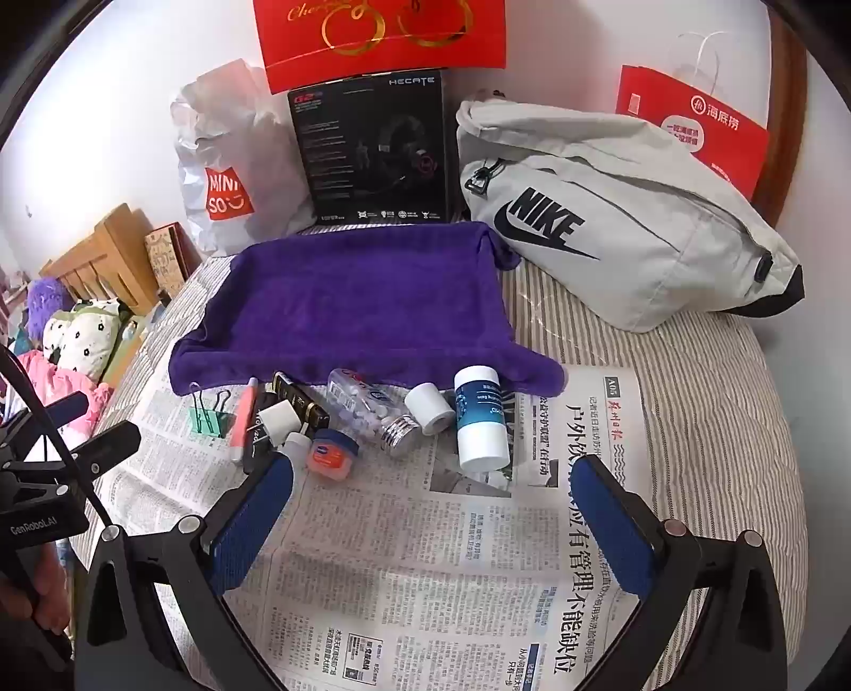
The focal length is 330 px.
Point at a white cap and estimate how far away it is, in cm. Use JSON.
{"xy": [428, 405], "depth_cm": 23.9}
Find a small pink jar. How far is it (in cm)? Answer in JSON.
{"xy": [331, 454], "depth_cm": 22.5}
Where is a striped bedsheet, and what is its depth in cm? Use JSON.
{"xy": [708, 403], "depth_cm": 24.3}
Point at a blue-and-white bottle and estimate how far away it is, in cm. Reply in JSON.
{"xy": [477, 420], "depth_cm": 22.2}
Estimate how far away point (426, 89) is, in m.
0.29
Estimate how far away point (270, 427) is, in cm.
23.1
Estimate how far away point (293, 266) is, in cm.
39.8
